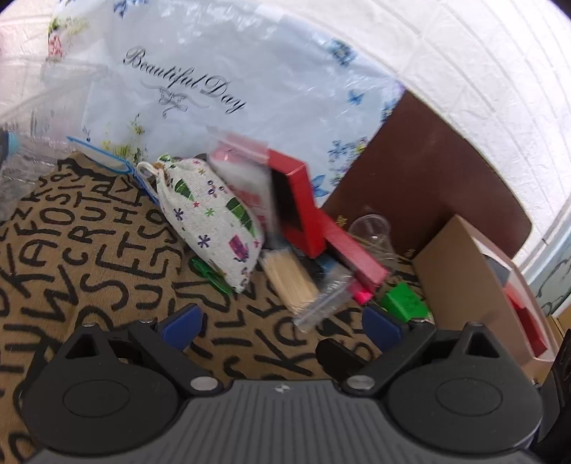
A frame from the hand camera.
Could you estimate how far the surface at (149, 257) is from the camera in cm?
22 centimeters
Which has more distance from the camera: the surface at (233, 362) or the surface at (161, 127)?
the surface at (161, 127)
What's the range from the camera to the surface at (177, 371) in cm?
6 centimeters
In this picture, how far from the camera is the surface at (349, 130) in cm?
30 centimeters
